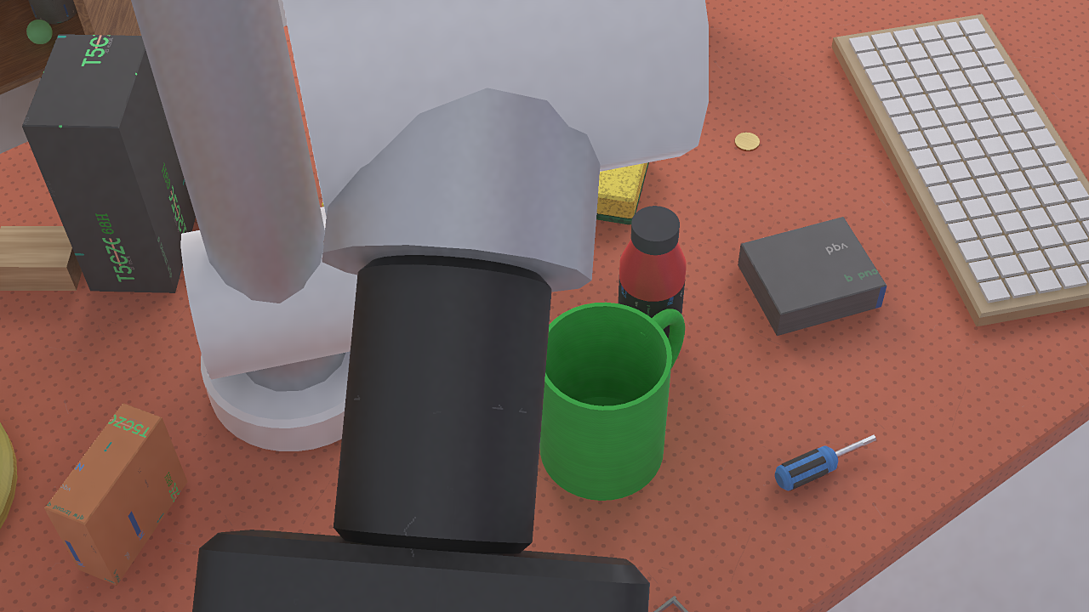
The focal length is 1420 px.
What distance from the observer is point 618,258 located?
40.73 inches

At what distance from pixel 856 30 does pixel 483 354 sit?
2.993ft

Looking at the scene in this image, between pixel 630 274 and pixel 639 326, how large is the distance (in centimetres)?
4.1

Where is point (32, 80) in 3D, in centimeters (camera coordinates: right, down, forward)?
(-86.8, -38.3, 241.4)

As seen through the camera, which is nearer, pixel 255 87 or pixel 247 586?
pixel 247 586

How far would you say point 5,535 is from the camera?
898 millimetres

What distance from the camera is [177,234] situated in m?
1.021

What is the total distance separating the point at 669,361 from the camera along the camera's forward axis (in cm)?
85.0

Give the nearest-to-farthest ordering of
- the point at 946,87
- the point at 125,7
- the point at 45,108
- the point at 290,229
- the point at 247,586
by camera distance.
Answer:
the point at 247,586
the point at 290,229
the point at 45,108
the point at 946,87
the point at 125,7

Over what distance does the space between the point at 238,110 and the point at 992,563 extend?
1.364 m

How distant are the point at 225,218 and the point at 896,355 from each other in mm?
463

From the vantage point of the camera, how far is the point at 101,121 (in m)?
0.896

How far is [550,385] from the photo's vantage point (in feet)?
2.757

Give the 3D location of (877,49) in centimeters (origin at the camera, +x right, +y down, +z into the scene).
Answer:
(26.9, -20.8, 115.2)

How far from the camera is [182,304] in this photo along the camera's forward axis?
3.327ft

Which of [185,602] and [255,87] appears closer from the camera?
[255,87]

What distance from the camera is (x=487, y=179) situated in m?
0.349
